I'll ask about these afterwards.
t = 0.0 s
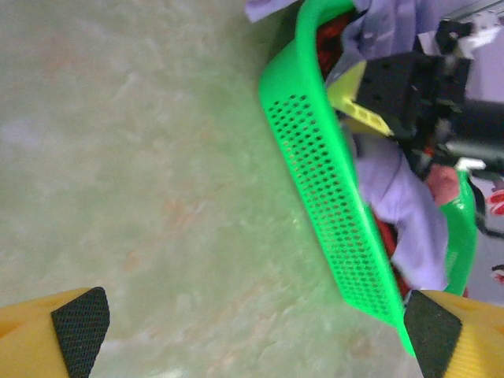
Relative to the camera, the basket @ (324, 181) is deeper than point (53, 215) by 8.0 centimetres.
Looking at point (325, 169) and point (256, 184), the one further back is point (256, 184).
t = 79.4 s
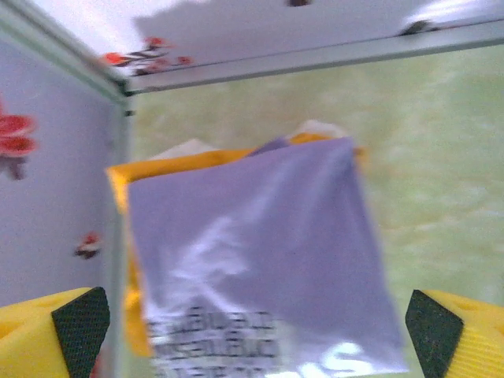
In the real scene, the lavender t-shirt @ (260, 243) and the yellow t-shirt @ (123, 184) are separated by 14.2 centimetres, point to point.
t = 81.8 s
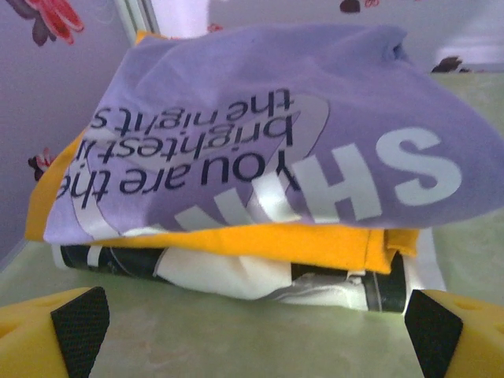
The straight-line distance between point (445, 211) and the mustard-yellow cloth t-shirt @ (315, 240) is 5.6 centimetres.
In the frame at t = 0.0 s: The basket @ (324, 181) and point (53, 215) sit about 20.7 centimetres from each other.
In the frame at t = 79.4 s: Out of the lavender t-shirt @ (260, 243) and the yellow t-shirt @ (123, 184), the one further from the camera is the yellow t-shirt.
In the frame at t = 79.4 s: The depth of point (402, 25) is 34.1 centimetres.
